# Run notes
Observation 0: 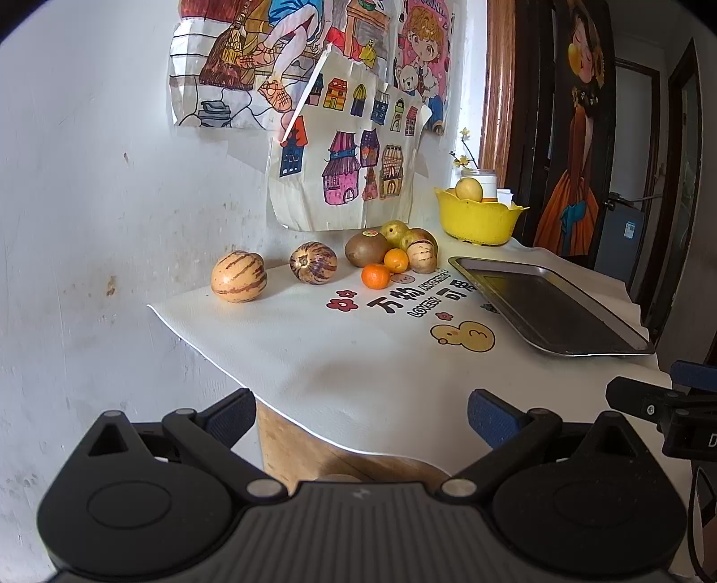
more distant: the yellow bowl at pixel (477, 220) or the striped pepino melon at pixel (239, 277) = the yellow bowl
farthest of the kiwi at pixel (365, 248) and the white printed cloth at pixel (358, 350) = the kiwi
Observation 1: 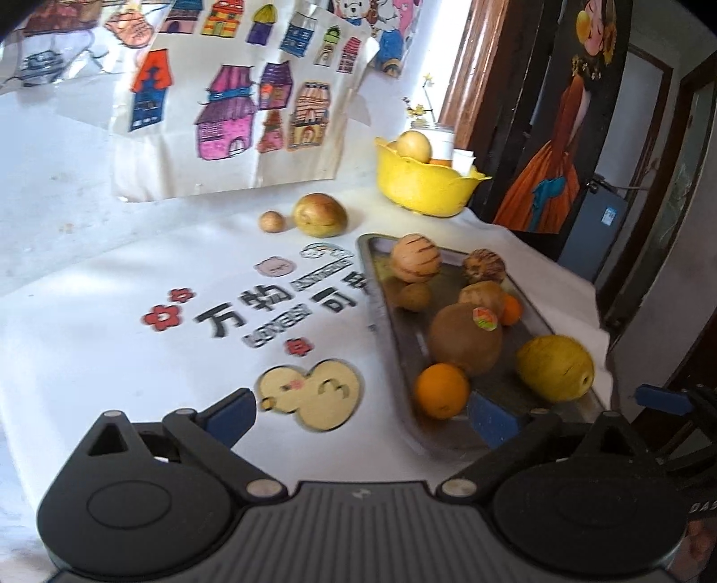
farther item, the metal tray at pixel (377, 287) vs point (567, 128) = point (567, 128)
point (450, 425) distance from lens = 8 in
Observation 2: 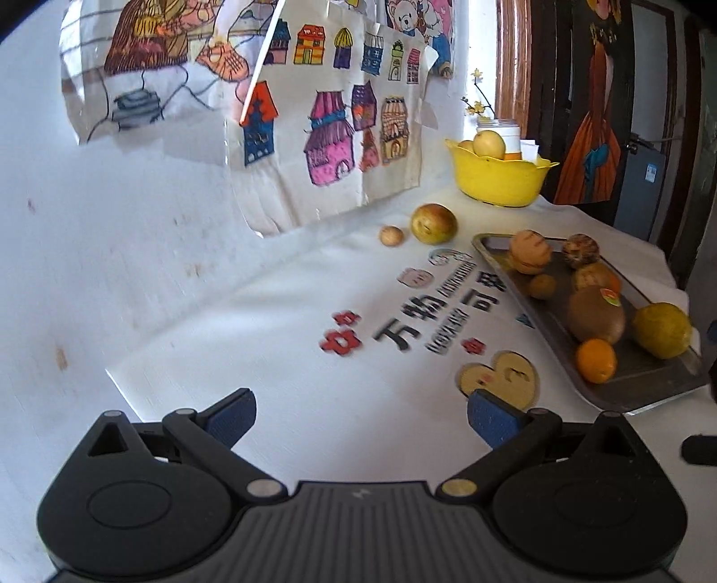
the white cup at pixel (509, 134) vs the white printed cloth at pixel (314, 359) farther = the white cup
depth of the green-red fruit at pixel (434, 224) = 15 in
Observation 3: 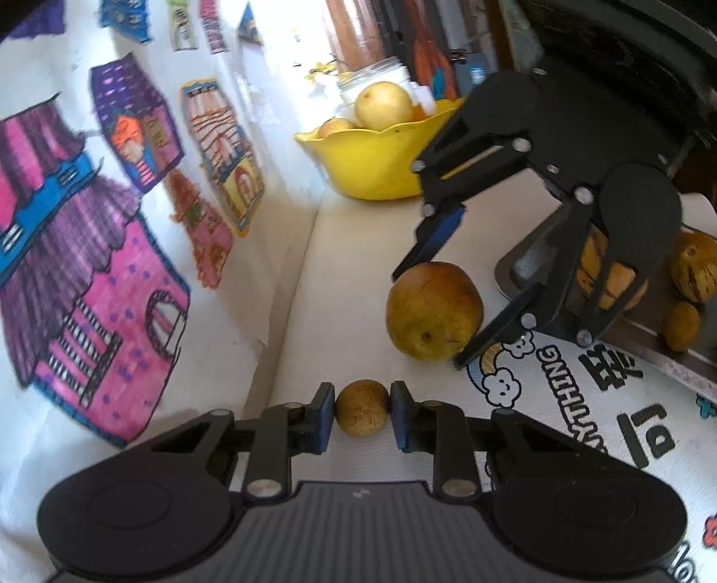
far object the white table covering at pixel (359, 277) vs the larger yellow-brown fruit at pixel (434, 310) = the white table covering
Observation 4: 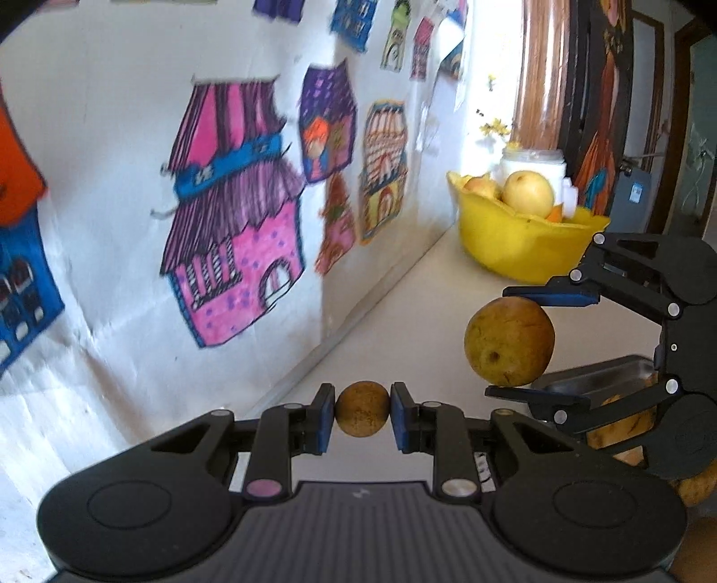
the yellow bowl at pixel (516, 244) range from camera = 13 in
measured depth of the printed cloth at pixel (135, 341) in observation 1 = 7 in
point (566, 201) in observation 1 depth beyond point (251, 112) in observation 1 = 32 in
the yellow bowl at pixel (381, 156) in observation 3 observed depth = 12 in
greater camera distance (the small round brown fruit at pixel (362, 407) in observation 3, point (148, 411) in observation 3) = the small round brown fruit at pixel (362, 407) in observation 3
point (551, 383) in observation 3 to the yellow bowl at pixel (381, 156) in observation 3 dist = 10 in
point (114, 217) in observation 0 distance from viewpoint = 9 in
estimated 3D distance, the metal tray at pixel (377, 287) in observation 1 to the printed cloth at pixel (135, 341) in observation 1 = 8 in
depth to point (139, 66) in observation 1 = 7 in
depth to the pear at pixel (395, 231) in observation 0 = 20 in
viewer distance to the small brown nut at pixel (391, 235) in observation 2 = 15 in
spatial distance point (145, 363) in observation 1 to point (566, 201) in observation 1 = 58 in
